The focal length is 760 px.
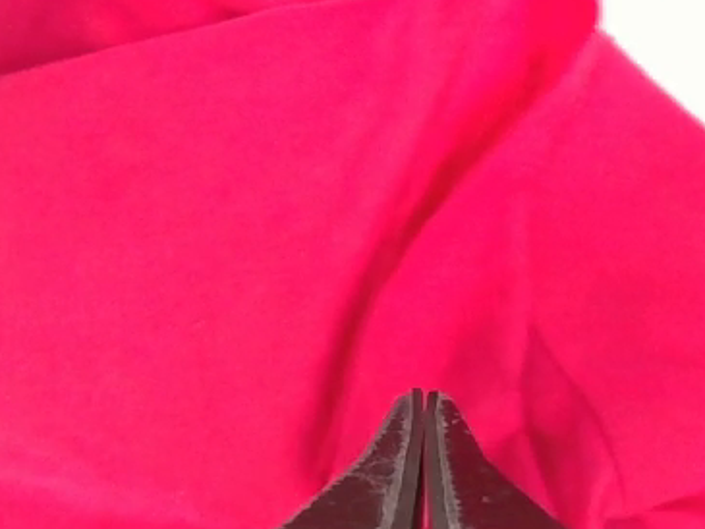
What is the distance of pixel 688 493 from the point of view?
18.8cm

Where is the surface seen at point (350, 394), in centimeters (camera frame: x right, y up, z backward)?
(0.0, -3.1, -17.7)

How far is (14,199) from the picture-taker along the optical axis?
172mm

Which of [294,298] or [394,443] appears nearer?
[394,443]

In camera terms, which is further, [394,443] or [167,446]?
[167,446]

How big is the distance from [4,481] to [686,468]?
164mm

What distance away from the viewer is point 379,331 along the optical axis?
0.180 meters

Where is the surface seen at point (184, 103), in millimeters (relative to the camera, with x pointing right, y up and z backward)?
(-37, 36, -178)

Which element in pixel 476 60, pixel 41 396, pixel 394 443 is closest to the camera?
pixel 394 443

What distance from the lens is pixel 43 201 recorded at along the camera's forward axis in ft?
0.567

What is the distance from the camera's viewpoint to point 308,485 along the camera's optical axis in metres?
0.173

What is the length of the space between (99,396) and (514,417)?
9.6 centimetres

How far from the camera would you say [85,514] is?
0.568 ft

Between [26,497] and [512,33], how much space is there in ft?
0.526

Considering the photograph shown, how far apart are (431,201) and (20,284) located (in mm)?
95

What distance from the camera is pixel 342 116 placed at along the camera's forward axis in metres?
0.184

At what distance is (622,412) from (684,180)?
0.213ft

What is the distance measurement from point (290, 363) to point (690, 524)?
0.116 meters

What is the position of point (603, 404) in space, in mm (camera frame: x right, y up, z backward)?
(63, -35, -183)

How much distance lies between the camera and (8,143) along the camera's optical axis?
0.562 feet

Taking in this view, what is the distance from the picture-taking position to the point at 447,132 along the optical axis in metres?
0.189

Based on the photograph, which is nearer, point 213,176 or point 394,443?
point 394,443

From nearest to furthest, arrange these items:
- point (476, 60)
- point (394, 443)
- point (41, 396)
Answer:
point (394, 443), point (41, 396), point (476, 60)
